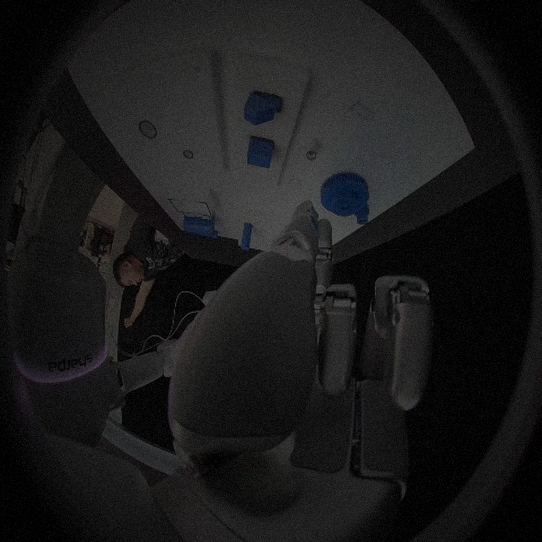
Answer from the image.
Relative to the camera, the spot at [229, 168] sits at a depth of 0.163 m.
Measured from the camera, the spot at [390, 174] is 0.124 m away.
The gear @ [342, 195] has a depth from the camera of 0.152 m.
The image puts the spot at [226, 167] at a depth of 0.160 m.
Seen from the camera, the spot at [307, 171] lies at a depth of 0.154 m.
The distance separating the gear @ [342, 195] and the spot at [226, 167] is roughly 0.139 m.
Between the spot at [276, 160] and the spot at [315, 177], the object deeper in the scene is the spot at [315, 177].
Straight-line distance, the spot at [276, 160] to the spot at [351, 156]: 0.078 m.
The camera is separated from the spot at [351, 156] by 0.123 m.
